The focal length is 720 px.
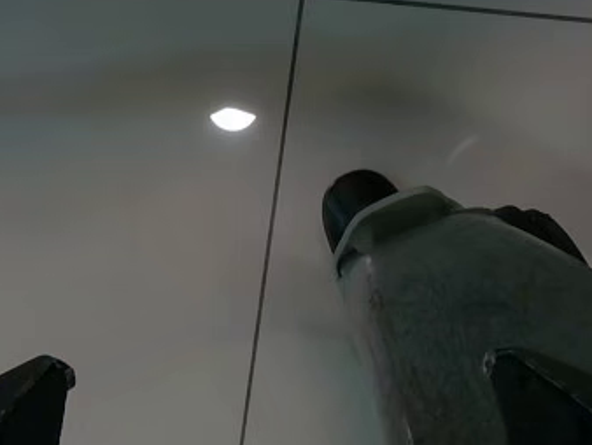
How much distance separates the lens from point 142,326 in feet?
2.12

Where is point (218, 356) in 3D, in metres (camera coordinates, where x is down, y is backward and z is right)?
(0.124, -0.652, -0.072)

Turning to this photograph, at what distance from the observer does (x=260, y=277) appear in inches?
25.15

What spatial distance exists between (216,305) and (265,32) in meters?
0.24

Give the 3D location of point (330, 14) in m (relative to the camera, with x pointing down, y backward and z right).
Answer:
(-0.171, -0.613, 0.026)

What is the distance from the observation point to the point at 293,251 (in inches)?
25.04

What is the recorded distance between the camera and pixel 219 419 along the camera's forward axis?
2.163 feet

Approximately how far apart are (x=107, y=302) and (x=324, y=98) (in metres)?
0.27

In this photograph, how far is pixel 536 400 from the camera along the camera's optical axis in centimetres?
10.3

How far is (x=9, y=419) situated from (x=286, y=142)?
0.55 metres

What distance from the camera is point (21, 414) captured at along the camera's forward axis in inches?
3.40

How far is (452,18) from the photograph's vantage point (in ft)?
2.03

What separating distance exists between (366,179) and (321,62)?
0.358 feet

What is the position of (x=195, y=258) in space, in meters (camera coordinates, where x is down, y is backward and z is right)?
(0.033, -0.638, -0.091)

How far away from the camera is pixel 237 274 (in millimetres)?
641

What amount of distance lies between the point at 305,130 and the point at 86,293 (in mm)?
246

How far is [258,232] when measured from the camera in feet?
2.09
